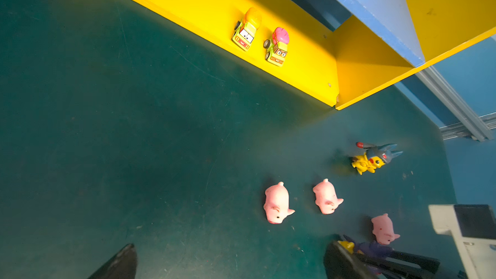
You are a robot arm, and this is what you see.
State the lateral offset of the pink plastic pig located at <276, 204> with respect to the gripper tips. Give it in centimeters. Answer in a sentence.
The lateral move that lines the hand up with the pink plastic pig located at <276, 204> is 6 centimeters to the right.
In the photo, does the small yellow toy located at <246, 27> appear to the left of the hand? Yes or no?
No.
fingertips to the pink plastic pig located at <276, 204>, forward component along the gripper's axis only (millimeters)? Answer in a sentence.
To be level with the pink plastic pig located at <276, 204>, the gripper must still advance 113 millimeters.
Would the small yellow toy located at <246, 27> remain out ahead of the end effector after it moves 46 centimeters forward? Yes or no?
No.
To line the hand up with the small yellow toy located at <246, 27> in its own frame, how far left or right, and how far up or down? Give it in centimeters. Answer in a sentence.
In the gripper's own frame, pointing the fingers straight at the small yellow toy located at <246, 27> calls for a shift of 2 centimeters to the right and 10 centimeters up.
